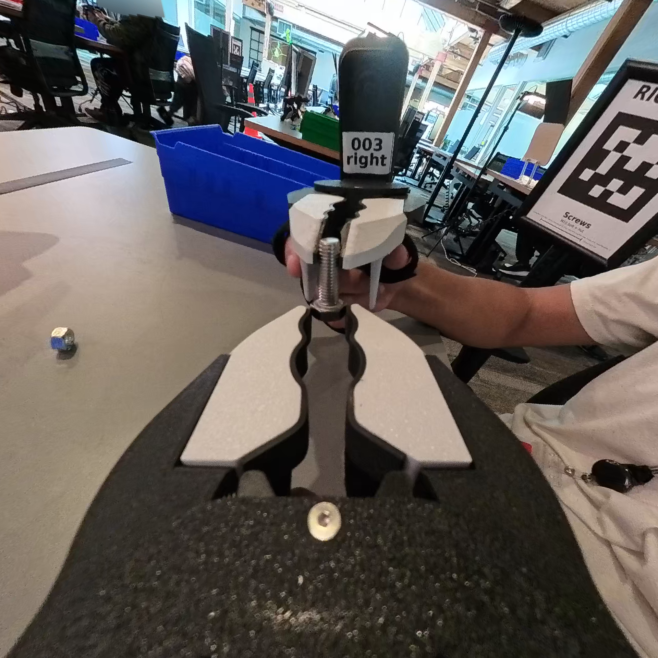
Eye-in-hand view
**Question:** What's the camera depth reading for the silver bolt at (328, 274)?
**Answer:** 0.123 m

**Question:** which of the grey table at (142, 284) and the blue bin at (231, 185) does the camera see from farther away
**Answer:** the blue bin

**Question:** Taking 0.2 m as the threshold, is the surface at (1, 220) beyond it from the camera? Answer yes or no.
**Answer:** yes

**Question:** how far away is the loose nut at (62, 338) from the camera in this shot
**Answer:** 0.201 m

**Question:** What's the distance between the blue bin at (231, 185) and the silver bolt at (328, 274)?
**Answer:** 0.335 m

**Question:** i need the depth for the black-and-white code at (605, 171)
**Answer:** 0.559 m

